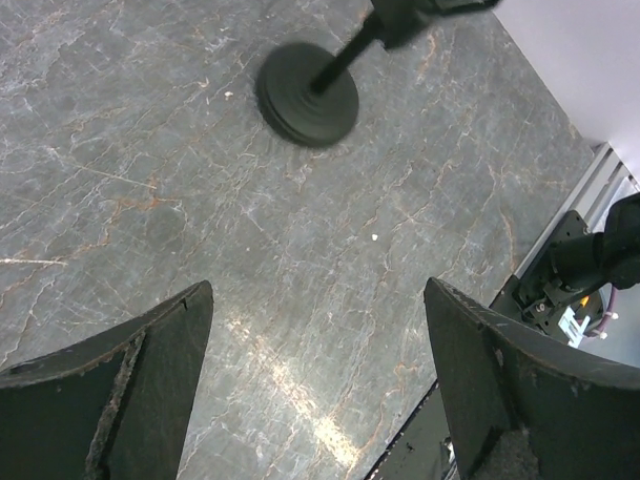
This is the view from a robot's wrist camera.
What depth does the camera see point (445,242) at in cm? Return JSON.
=> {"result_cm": 47.0}
Give me the difference in range between point (433,370) and point (54,228), the first being farther. Report lengths in cm. Return JSON.
=> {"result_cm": 11.3}
Any idea how far point (494,48) is from point (23,258) in cm? Return JSON.
=> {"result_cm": 65.9}
Find the real distance, not the image one, between point (270,337) and point (498,157). Report lengths in cm. Return JSON.
=> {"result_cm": 40.1}
Compute the depth of point (270,337) in camera coordinates. Report lengths in cm. Return JSON.
=> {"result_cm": 35.2}
